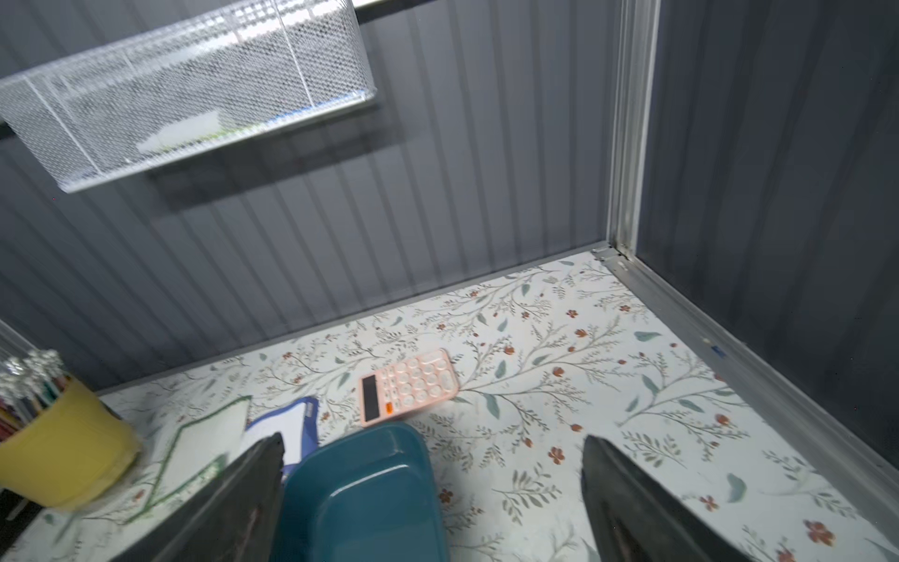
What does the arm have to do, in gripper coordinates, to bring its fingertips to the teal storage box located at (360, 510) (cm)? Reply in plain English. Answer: The TCP reaches the teal storage box located at (360, 510) after a tool-frame translation of 8.7 centimeters to the left, 29.3 centimeters down and 14.6 centimeters forward.
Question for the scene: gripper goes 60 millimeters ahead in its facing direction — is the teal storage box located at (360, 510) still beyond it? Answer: Yes.
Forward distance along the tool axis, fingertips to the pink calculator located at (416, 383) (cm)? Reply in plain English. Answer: The gripper's remaining advance to be level with the pink calculator located at (416, 383) is 28.6 centimeters.
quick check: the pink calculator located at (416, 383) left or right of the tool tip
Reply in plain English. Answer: Relative to the gripper, the pink calculator located at (416, 383) is on the left.
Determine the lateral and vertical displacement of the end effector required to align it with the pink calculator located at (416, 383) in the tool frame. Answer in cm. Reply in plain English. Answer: To center the pink calculator located at (416, 383) on the tool axis, the gripper moves 3.1 centimeters to the left and 25.0 centimeters down.
